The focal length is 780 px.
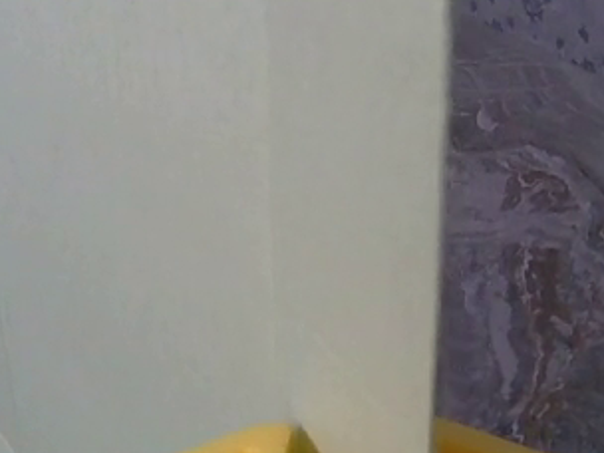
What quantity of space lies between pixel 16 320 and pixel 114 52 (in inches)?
3.63

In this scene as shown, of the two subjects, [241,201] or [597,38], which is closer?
[241,201]

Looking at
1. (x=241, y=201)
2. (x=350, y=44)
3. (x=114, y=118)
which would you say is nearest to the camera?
(x=350, y=44)

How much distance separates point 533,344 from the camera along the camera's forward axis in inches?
16.98

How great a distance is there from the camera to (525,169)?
543 mm

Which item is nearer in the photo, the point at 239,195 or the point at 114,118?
the point at 239,195

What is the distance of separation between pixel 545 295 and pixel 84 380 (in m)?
0.357

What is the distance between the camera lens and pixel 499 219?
0.510m

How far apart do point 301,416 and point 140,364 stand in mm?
48

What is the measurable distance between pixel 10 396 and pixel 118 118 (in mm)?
113

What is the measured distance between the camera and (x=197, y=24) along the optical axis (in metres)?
0.089

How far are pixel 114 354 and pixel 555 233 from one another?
1.327 ft

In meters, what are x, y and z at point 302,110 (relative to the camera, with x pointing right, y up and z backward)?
(0.000, 0.011, -0.074)

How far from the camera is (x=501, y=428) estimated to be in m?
0.397

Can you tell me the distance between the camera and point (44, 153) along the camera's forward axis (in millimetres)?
138

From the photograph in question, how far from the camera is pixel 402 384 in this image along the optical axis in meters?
0.070

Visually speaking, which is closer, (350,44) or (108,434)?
(350,44)

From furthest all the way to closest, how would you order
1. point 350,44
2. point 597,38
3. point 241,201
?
point 597,38
point 241,201
point 350,44

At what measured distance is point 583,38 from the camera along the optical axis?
631 millimetres

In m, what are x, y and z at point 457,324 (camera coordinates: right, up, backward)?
(0.091, -0.057, -0.454)

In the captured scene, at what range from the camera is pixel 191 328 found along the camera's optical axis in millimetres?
108

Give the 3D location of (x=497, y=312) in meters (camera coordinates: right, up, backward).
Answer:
(0.114, -0.050, -0.453)
